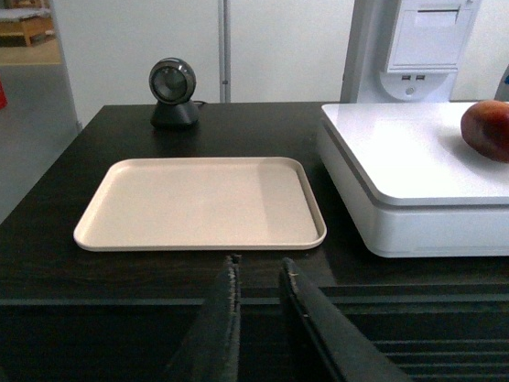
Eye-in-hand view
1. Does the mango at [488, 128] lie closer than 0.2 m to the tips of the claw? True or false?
False
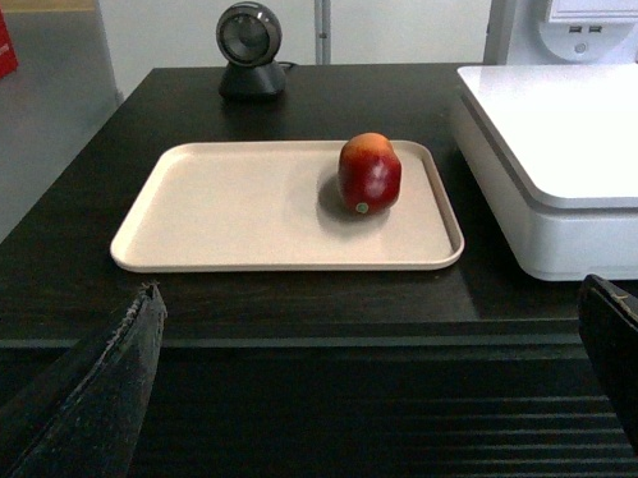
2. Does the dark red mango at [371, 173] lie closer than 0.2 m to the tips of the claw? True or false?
False
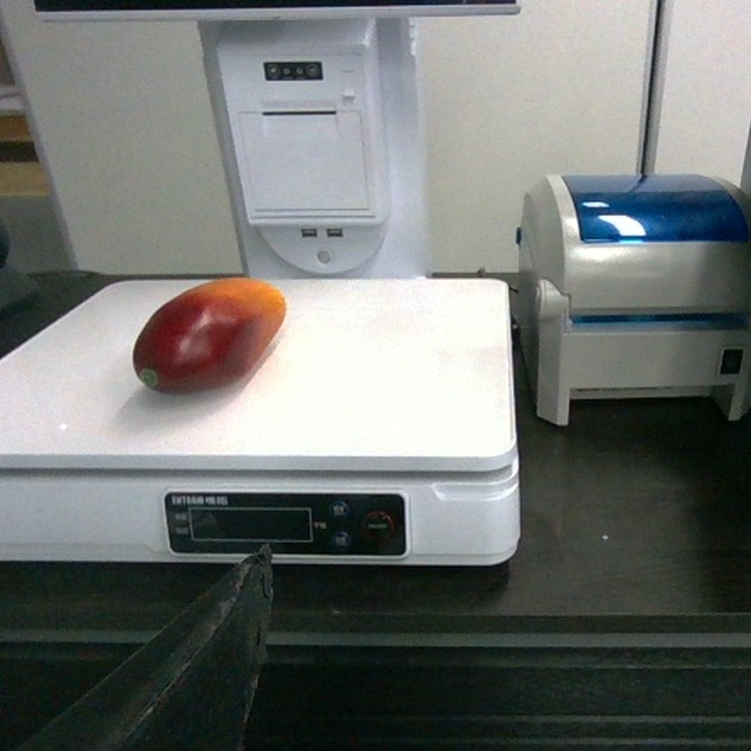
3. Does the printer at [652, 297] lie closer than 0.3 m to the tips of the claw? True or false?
False
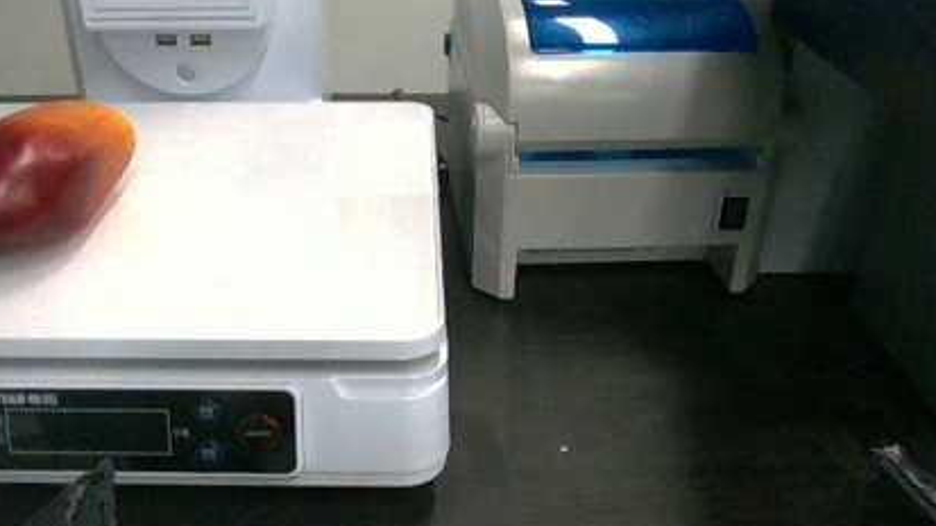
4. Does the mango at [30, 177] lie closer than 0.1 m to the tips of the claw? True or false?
False
